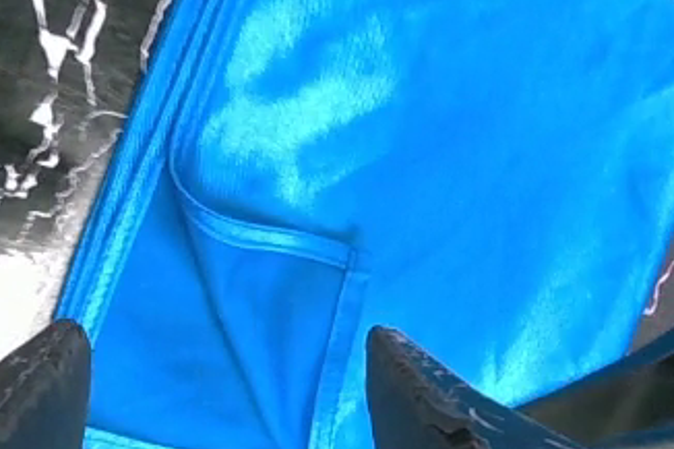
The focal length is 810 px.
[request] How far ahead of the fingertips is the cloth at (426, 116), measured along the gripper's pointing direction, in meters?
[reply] About 0.146 meters, forward only.
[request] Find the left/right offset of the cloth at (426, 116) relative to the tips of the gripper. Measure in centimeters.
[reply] Estimate: 6.9 centimeters right.
